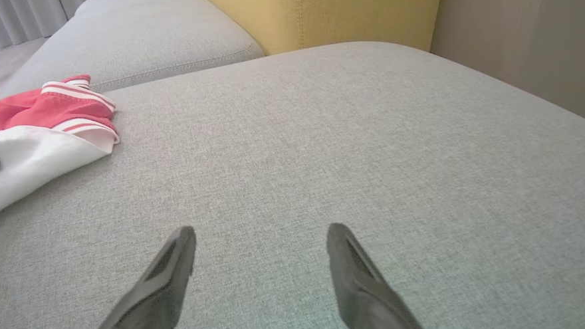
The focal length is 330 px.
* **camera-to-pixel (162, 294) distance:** 0.076 m
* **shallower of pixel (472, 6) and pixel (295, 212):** pixel (295, 212)
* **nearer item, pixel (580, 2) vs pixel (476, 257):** pixel (476, 257)
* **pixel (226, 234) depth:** 0.193 m
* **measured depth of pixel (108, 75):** 0.610 m
